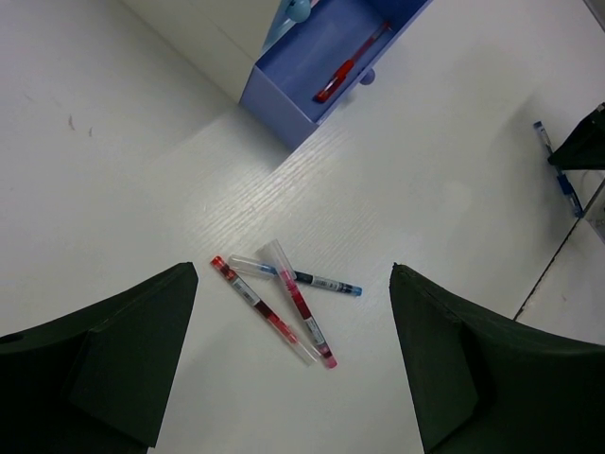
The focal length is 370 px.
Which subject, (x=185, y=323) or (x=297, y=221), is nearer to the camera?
(x=185, y=323)

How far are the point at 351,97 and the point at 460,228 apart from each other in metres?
0.207

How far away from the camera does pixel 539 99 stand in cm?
54.1

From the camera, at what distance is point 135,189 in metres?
0.335

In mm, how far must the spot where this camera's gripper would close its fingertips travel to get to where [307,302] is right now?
233

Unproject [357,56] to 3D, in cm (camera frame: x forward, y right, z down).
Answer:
(43.5, 6.1, -20.2)

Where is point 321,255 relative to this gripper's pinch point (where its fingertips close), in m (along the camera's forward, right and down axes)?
(0.239, 0.023, 0.011)

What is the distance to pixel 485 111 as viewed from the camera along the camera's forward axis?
1.638ft

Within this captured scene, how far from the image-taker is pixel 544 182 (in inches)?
20.44

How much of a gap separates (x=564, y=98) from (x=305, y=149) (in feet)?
1.457

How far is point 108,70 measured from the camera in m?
0.341

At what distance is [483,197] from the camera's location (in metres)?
0.476

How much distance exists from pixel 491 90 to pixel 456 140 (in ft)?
0.351

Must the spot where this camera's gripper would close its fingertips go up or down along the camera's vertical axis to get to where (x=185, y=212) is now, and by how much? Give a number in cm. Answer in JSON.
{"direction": "up", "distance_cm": 3.3}

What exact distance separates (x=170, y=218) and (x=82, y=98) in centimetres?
13.3

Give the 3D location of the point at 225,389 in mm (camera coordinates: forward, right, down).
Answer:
(337, -74, 148)

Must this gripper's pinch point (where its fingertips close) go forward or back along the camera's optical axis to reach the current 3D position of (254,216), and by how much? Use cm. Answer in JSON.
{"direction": "forward", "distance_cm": 22.0}

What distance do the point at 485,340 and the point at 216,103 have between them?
35.5 cm

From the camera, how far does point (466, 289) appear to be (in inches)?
17.56

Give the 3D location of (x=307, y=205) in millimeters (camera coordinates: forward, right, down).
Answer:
(390, 2, -23)

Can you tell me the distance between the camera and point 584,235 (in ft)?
1.737

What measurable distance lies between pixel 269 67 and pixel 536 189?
15.60 inches

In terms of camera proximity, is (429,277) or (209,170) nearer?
(209,170)

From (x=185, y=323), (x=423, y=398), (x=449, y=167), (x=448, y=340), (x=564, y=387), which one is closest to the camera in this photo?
(x=564, y=387)

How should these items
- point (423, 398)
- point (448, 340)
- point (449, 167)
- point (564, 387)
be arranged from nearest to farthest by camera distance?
1. point (564, 387)
2. point (448, 340)
3. point (423, 398)
4. point (449, 167)

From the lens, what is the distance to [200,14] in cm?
29.7

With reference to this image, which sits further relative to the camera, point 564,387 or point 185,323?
point 185,323
